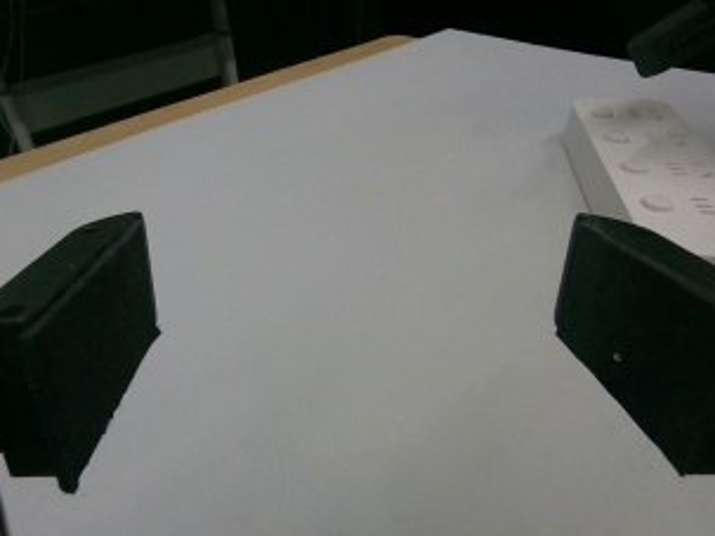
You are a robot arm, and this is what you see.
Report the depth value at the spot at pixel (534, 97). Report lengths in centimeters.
51.0 centimeters.

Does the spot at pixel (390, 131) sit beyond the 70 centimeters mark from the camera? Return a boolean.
False

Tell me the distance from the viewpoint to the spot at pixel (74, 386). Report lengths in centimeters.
7.3 centimeters.

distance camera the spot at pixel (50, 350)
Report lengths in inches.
2.7 inches.

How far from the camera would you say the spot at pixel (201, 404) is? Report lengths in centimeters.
22.2 centimeters.

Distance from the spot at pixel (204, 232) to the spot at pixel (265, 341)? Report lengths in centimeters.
11.6 centimeters.

